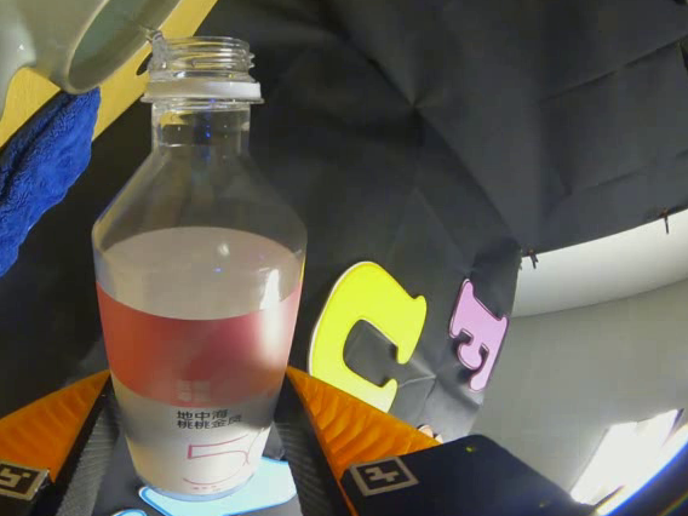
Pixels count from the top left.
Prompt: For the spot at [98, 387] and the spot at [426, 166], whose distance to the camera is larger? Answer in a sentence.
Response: Of the spot at [98, 387] and the spot at [426, 166], the more distant from the viewpoint is the spot at [426, 166].

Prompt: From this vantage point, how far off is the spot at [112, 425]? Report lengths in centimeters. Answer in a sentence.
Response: The spot at [112, 425] appears at a camera distance of 10.8cm.

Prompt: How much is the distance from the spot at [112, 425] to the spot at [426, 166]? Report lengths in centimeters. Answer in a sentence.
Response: The vector from the spot at [112, 425] to the spot at [426, 166] has a length of 72.3cm.

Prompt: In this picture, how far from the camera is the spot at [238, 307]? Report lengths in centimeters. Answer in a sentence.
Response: Measured from the camera, the spot at [238, 307] is 8.6cm away.

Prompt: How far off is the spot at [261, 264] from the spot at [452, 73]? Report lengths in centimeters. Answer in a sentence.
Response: The real-world distance between the spot at [452, 73] and the spot at [261, 264] is approximately 76.6cm.

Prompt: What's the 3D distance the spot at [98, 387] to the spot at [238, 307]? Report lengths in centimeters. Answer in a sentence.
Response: The spot at [238, 307] lies at a distance from the spot at [98, 387] of about 7.3cm.

